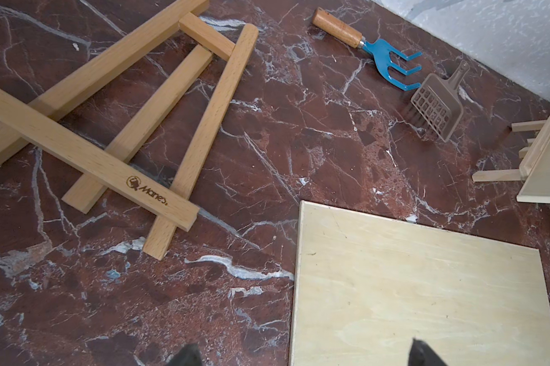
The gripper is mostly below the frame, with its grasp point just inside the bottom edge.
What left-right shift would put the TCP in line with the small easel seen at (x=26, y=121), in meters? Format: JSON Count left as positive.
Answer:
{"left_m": 0.220}
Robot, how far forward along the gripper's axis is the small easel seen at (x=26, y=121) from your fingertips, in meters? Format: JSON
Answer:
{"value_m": 0.162}
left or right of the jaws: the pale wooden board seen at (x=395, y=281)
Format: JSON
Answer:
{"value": "right"}
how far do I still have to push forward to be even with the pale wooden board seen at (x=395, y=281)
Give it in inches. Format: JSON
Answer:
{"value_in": 8.5}
